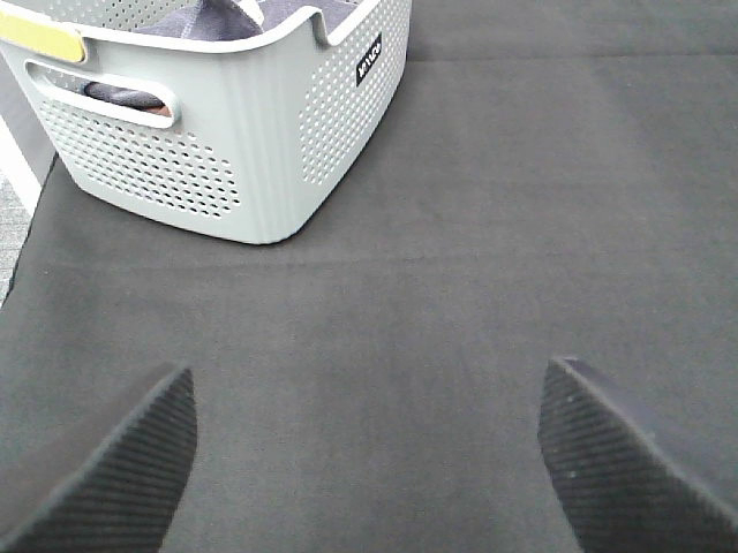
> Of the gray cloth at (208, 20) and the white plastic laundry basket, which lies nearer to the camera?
The white plastic laundry basket.
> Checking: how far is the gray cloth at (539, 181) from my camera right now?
Approx. 54.7 cm.
